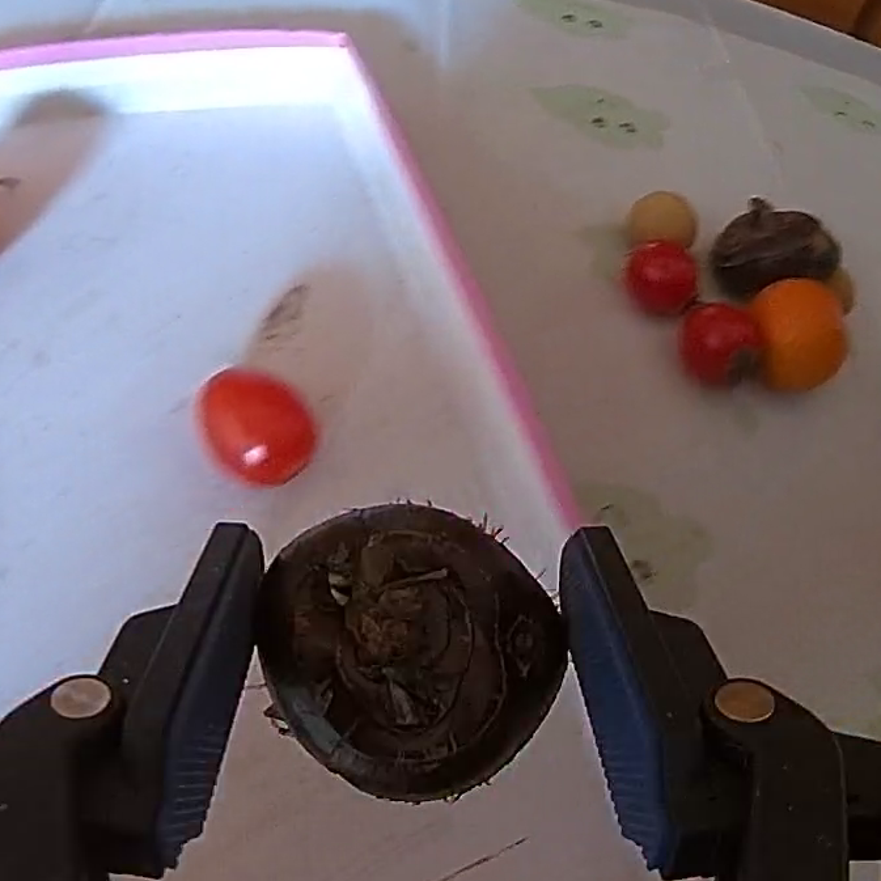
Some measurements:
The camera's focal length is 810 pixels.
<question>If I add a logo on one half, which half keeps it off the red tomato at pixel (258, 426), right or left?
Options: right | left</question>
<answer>right</answer>
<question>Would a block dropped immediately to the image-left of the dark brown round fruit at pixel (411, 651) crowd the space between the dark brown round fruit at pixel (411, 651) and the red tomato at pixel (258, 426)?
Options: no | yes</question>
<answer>yes</answer>
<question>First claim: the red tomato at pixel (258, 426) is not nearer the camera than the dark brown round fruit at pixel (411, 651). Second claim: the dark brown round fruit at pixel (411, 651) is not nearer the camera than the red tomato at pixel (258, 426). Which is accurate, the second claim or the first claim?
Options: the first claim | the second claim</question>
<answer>the first claim</answer>
